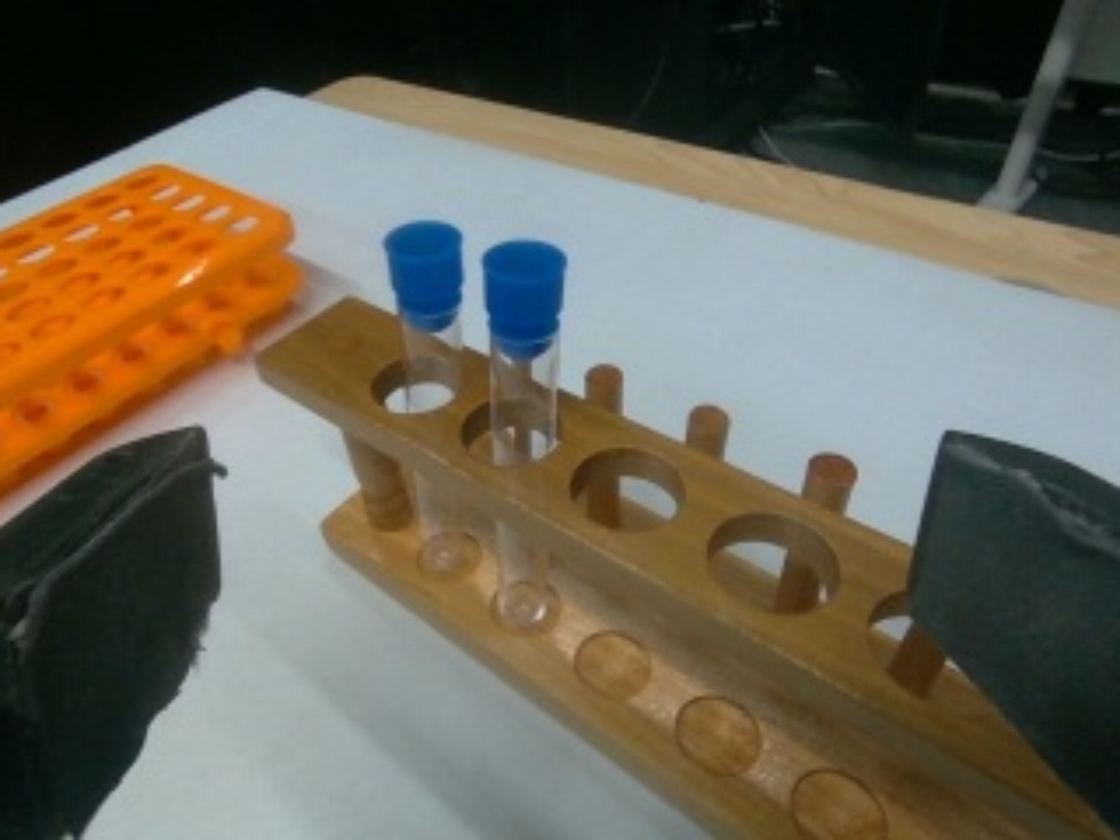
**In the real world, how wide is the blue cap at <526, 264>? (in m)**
0.014

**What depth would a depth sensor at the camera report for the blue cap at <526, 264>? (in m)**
0.145

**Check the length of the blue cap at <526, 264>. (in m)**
0.022

